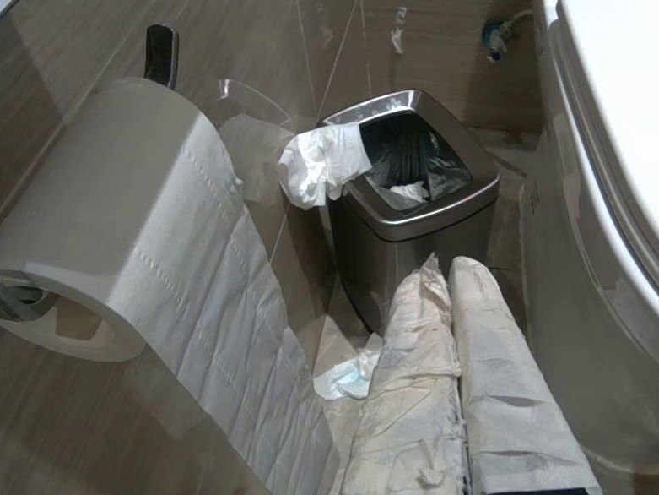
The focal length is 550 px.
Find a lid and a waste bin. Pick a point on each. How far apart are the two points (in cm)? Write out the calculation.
Lid: pixel (409, 108), depth ~ 77.8 cm
Waste bin: pixel (394, 229), depth ~ 65.5 cm
Gap across the image ~ 19.2 cm
Depth gap = 77.8 - 65.5 = 12.3 cm
Total distance = sqrt(gap across the image**2 + depth gap**2) = sqrt(19.2**2 + 12.3**2) = 22.8 cm
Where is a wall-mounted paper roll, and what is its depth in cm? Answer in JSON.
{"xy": [127, 235], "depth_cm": 20.6}
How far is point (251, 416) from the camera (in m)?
0.33
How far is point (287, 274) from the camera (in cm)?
71.2
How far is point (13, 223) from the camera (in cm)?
19.5
